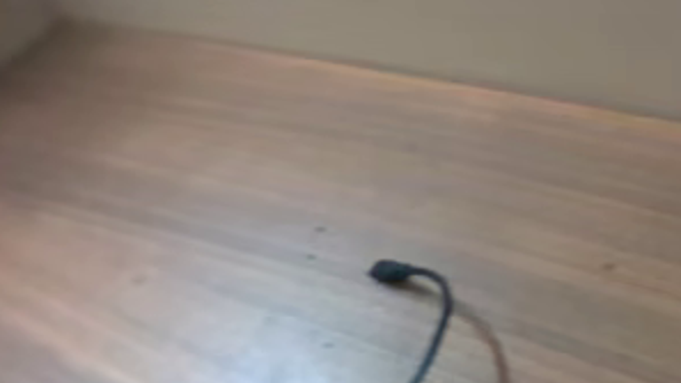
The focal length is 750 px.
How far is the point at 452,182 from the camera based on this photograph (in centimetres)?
59.6

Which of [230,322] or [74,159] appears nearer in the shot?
[230,322]

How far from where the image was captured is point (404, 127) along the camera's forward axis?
66.8 cm

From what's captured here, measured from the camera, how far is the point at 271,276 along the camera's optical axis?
586 mm

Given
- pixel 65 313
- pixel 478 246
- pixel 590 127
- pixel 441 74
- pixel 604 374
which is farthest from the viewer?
pixel 441 74

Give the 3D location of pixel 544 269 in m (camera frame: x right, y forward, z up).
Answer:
(0.143, 0.504, -0.054)

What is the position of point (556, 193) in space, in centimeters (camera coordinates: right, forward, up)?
(16.4, 55.1, -0.1)

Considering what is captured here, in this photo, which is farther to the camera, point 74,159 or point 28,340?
point 74,159

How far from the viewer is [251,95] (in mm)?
786

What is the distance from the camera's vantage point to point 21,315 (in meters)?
0.648

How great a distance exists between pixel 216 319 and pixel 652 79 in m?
0.382

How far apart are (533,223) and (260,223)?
0.230 metres

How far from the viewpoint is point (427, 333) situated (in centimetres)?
49.8

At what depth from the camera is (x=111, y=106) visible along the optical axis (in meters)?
0.858

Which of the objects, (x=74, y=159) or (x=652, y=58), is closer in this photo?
(x=652, y=58)

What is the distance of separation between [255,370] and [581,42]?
35.2 cm

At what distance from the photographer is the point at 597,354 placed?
0.442m

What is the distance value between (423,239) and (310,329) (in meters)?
0.108

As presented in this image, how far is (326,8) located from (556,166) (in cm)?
29.2

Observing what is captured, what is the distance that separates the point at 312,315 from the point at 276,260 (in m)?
0.072

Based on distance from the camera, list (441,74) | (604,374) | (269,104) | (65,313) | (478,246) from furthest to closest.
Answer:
(269,104)
(441,74)
(65,313)
(478,246)
(604,374)

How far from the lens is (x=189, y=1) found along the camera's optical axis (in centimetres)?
87.6

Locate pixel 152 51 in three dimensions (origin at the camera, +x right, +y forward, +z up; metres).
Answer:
(-0.215, 0.924, 0.162)
